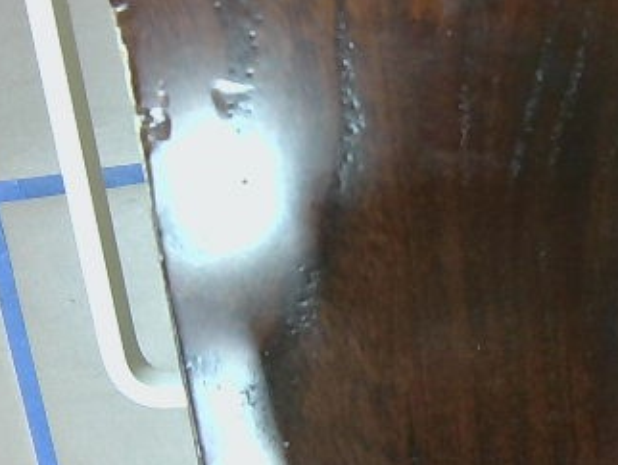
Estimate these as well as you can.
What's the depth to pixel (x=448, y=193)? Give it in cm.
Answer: around 21.0cm
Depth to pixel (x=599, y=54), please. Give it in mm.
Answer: around 197mm
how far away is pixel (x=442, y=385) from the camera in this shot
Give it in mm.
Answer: around 222mm
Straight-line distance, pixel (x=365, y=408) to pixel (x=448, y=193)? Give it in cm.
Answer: around 5.9cm
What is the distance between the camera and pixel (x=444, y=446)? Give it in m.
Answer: around 0.226m
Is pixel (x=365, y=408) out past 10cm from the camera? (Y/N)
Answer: Y
